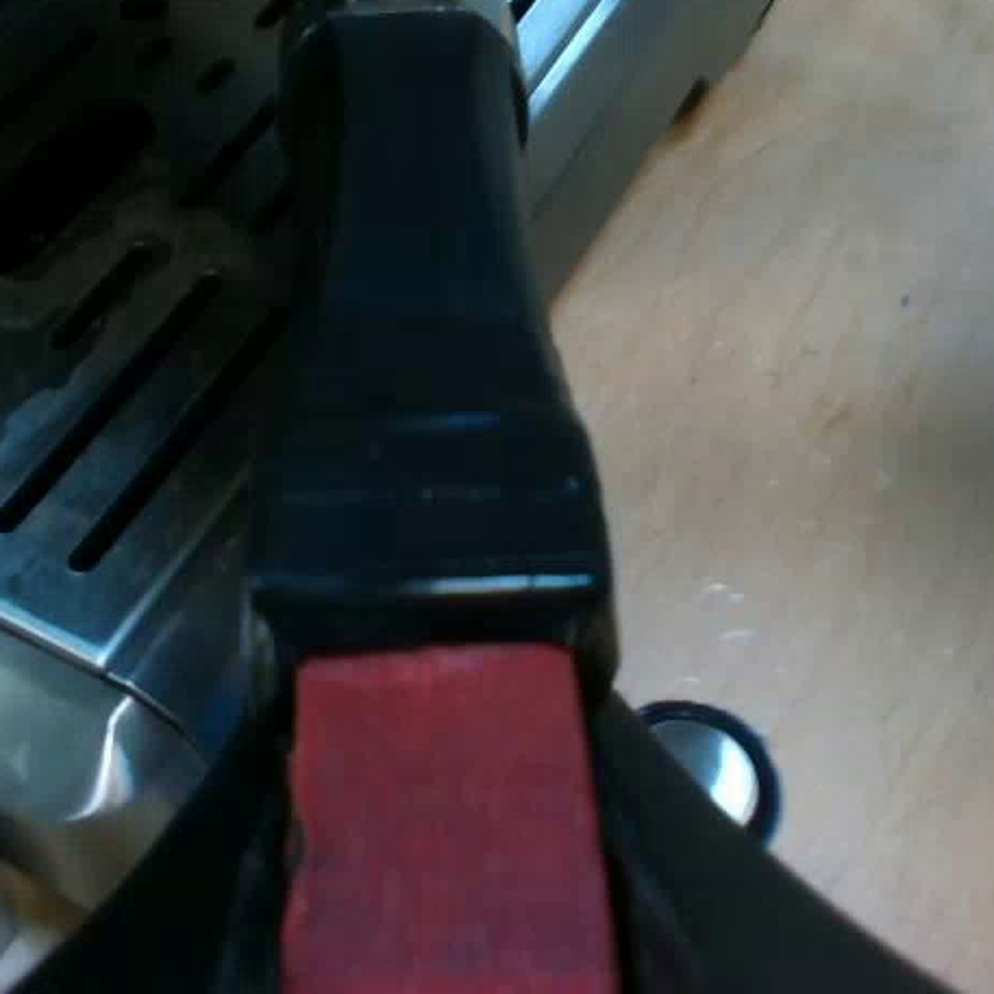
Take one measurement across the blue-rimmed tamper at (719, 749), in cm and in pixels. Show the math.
Real size: about 2.0 cm
Endpoints: (676, 701), (780, 818)
Size in the image = sqrt((780 - 676)^2 + (818 - 701)^2) = 157 px
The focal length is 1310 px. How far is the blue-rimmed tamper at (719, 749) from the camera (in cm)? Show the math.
Depth = focal length * real size / size in the image = 1310 * 2.0 / 157 = 16.7 cm
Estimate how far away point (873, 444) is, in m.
0.297
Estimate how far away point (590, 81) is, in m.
0.283
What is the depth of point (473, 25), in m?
0.136
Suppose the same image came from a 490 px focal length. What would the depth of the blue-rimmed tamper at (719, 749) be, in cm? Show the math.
Depth = focal length * real size / size in the image = 490 * 2.0 / 157 = 6.2 cm
